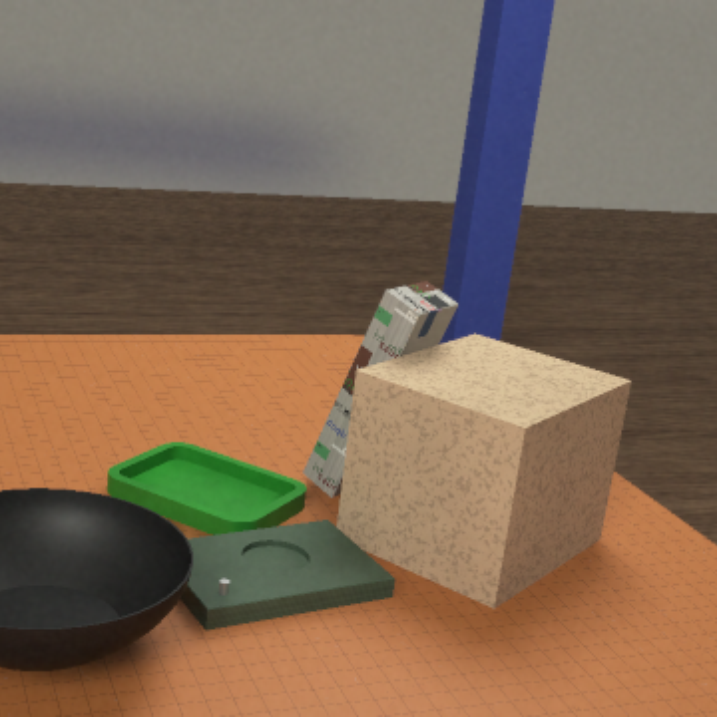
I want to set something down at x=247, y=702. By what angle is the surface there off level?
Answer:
0°
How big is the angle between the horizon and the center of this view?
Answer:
17°
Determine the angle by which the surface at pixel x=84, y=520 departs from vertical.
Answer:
29°
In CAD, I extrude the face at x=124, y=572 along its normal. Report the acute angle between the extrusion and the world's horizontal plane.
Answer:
48°
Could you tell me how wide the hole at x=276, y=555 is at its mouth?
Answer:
37 millimetres
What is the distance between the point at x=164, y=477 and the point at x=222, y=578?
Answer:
150 millimetres
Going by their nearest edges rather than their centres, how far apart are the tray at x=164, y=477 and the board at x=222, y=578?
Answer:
8 millimetres
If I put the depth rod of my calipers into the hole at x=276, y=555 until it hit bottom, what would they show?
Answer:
4 millimetres
